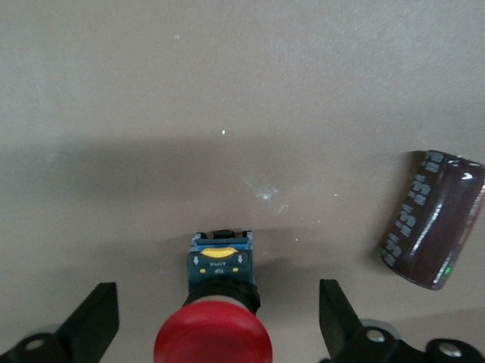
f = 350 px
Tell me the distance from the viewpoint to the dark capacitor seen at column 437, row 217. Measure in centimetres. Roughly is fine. 16 centimetres
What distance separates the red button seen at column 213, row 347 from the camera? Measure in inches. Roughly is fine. 4 inches
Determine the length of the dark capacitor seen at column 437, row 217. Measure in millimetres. 63 millimetres
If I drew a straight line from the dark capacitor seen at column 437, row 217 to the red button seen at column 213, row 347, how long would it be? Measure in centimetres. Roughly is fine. 12 centimetres
